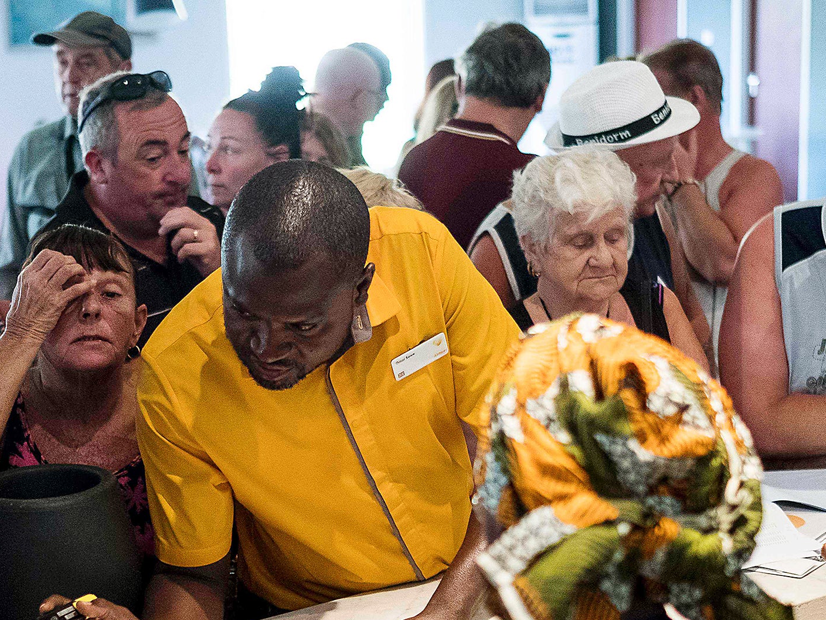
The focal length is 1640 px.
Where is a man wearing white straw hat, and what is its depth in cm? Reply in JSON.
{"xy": [649, 156], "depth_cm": 255.0}
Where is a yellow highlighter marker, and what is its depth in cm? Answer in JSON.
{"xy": [58, 619], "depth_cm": 164.4}
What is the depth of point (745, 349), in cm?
224.2
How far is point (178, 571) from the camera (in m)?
1.837
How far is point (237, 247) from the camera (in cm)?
168.1
